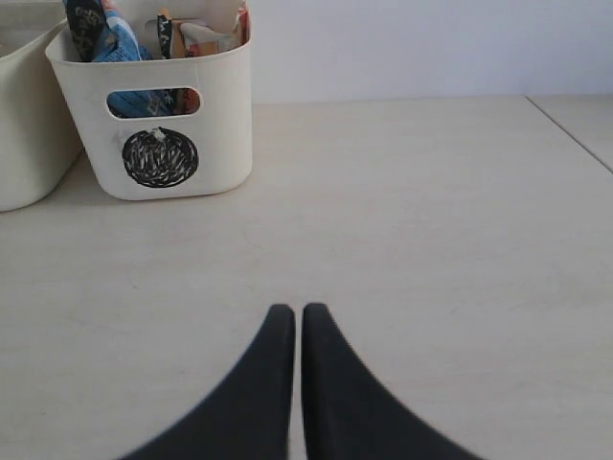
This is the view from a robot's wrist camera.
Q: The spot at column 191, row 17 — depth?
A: 59.1 cm.
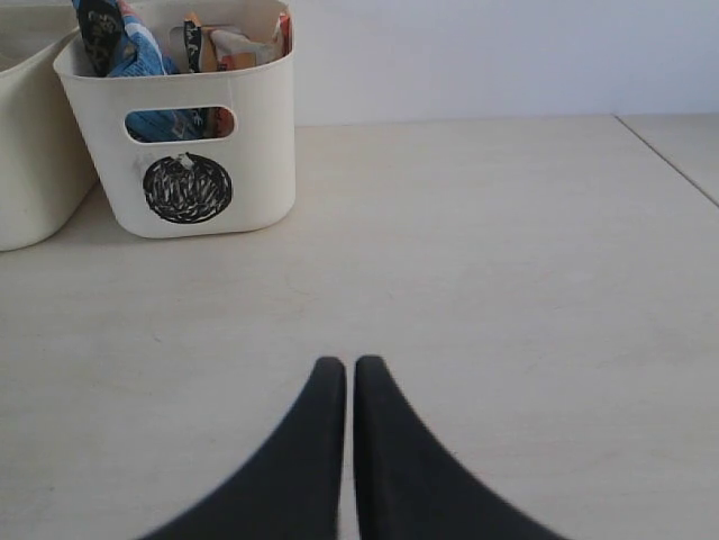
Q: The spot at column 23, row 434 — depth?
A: 31.6 cm.
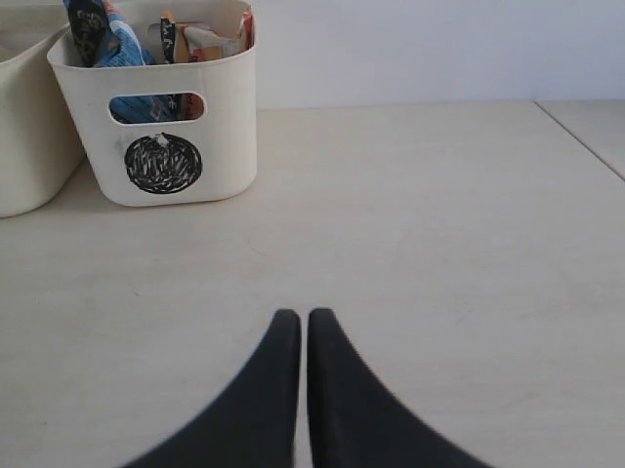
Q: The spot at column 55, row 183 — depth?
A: 48.3 cm.
